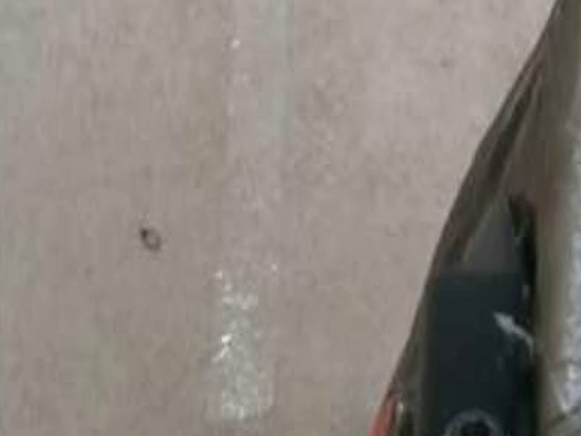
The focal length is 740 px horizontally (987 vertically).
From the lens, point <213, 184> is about 56.5 centimetres away.
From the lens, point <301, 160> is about 55.6 centimetres away.
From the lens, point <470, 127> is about 53.5 centimetres away.
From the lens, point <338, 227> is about 52.9 centimetres away.
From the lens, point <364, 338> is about 49.3 centimetres away.
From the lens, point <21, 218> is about 59.1 centimetres away.
